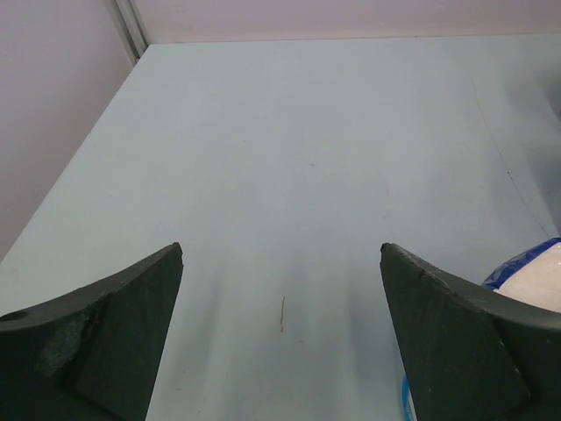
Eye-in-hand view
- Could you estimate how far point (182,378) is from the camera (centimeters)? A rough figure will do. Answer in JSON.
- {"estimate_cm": 22}
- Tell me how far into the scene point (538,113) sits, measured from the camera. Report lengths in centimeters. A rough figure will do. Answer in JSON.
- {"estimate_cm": 35}
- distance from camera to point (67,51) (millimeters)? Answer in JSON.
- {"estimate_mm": 396}
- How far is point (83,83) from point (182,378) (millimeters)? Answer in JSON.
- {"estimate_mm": 387}
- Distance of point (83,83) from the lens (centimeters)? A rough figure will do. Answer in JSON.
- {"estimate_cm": 43}
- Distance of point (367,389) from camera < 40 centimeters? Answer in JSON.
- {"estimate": true}
